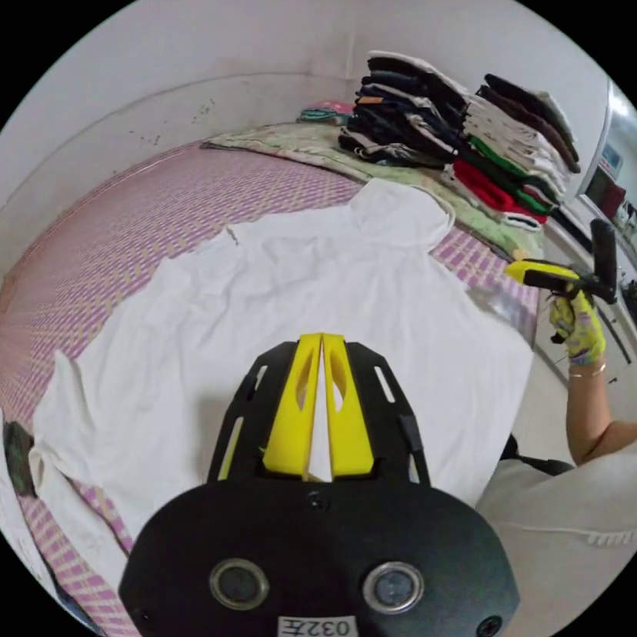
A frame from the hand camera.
Between point (348, 458) and point (493, 184), what's the distance? Use inches. Return JSON.
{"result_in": 29.7}
Camera-to-point (368, 438) range? Use inches. Return JSON.
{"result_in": 2.6}
Determine the additional camera distance of point (203, 374) over point (394, 485). Use inches. Return JSON.
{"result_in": 7.8}
